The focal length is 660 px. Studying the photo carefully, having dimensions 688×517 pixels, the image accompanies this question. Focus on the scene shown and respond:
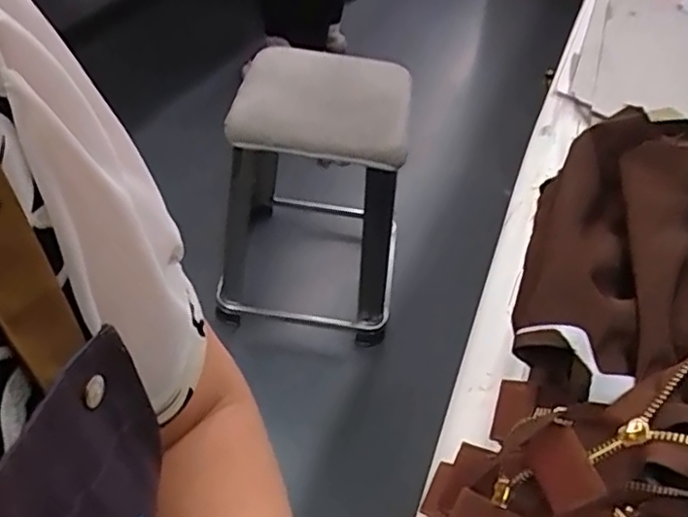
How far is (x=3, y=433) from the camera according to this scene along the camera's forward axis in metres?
0.224

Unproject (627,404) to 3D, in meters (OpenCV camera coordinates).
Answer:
(0.130, 0.067, 0.304)

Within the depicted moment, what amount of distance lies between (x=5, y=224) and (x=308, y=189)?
1395 mm

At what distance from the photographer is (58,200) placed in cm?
25.2

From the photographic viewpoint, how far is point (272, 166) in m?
1.633

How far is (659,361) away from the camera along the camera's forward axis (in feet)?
1.015

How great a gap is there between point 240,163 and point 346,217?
1.384ft

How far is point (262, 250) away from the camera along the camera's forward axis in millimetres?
1836

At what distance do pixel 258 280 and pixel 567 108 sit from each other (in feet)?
4.264

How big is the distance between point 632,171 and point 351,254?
1316mm

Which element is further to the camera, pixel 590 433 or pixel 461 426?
pixel 461 426

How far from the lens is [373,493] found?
1.527 metres

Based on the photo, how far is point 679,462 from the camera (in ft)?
0.925

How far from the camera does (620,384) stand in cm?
30.7

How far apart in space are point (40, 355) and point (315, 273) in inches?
61.58

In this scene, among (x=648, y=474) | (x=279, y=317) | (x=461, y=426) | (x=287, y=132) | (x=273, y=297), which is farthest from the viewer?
(x=273, y=297)

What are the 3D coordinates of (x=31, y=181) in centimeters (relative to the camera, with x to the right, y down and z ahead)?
(-11.6, -2.9, 24.6)

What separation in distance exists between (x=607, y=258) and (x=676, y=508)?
125 mm

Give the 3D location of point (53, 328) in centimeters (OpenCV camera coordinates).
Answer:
(-10.6, 2.6, 24.1)

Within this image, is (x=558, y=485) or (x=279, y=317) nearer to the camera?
(x=558, y=485)

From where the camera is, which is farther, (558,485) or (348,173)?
(348,173)

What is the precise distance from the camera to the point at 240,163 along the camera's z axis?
1244 millimetres

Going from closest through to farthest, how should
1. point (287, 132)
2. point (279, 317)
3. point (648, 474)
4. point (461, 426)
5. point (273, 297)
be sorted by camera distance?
point (648, 474) < point (461, 426) < point (287, 132) < point (279, 317) < point (273, 297)
